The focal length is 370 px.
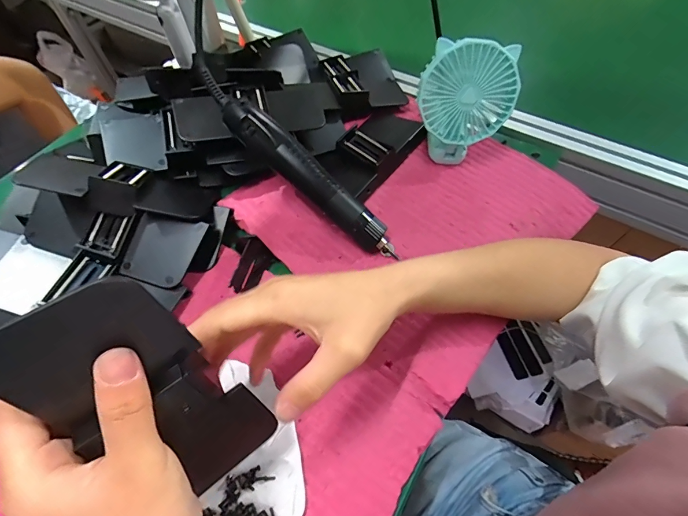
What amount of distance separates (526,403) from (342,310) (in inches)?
34.80

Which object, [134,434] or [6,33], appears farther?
[6,33]

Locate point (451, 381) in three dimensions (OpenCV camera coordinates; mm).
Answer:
(90, 103, 312)

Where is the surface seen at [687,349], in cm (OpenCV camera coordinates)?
(19.9, 5.3, 21.6)

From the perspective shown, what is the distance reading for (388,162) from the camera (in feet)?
1.448

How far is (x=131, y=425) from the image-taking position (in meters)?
0.163

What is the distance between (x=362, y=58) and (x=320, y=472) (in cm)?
56.6

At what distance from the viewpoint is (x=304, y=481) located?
0.930 ft

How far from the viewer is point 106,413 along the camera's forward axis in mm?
161

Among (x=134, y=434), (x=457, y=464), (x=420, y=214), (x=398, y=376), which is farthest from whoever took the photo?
(x=457, y=464)

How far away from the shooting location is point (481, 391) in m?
0.932

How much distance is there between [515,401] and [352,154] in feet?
2.595

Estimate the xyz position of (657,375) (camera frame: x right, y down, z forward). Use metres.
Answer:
(0.195, 0.073, 0.232)

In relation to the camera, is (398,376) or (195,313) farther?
(195,313)

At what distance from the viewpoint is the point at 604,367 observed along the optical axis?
26.6 cm

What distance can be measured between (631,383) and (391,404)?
6.63 inches

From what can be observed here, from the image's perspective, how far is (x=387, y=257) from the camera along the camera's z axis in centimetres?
38.6

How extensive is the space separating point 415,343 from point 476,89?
262mm

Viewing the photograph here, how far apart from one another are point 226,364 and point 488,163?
0.364 metres

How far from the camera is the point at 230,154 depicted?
41.8cm

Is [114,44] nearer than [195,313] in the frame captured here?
No

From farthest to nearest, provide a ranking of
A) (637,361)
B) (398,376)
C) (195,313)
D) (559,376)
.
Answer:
(559,376)
(195,313)
(398,376)
(637,361)

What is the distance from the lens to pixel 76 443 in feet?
0.574
